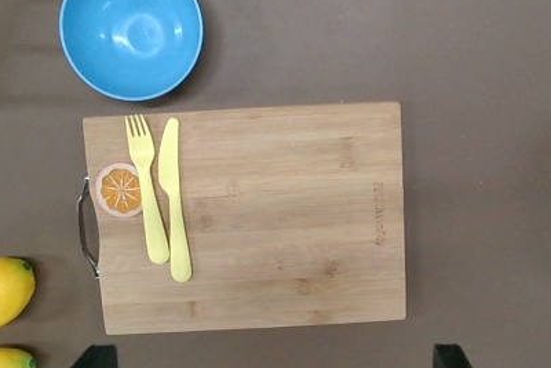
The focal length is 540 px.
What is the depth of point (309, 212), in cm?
56.5
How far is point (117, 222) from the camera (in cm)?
56.5
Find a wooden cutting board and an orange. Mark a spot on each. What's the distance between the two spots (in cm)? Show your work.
Wooden cutting board: pixel (292, 189), depth ~ 56.2 cm
Orange: pixel (117, 184), depth ~ 55.7 cm
Offset across the image ~ 18.3 cm
Depth offset = 56.2 - 55.7 = 0.5 cm
Distance = sqrt(offset across the image**2 + depth offset**2) = sqrt(18.3**2 + 0.5**2) = 18.3 cm
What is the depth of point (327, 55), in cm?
55.7
